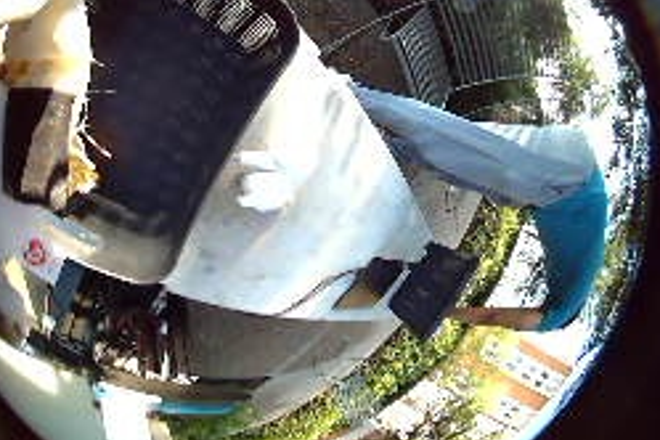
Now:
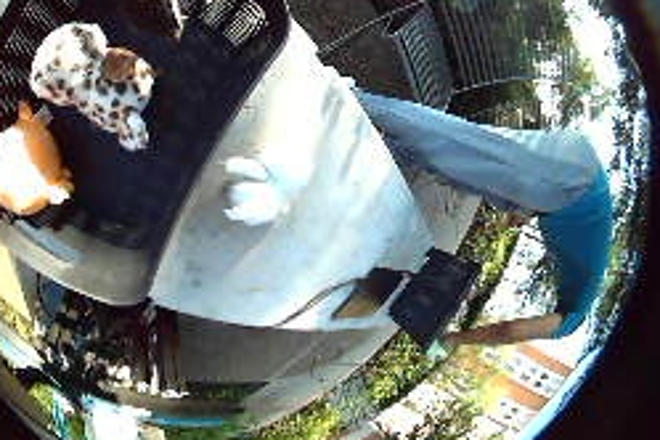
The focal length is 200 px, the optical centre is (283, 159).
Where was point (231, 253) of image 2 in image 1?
[241, 240]
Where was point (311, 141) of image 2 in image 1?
[315, 137]
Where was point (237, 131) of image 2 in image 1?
[248, 127]
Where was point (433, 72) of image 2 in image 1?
[430, 72]
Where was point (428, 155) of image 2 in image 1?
[426, 152]
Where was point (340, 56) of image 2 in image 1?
[341, 56]
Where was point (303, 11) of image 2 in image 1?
[304, 11]
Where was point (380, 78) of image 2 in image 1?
[379, 77]
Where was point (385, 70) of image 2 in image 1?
[385, 69]
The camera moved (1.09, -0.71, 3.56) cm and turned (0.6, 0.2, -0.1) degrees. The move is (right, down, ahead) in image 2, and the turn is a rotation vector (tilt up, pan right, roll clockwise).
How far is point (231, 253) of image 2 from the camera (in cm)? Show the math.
Same point in image 1: (241, 240)
Lens distortion: too large to triangulate
Depth by eye: about 34.8 cm
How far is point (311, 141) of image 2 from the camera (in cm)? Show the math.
Same point in image 1: (315, 137)
Lens distortion: small
Without the rotation = (315, 137) rotated by (-0.6, -0.2, 0.1) degrees = (314, 139)
Shift in x = 314 - 311 = 3 px, too small to triangulate
Depth by eye: about 37.2 cm
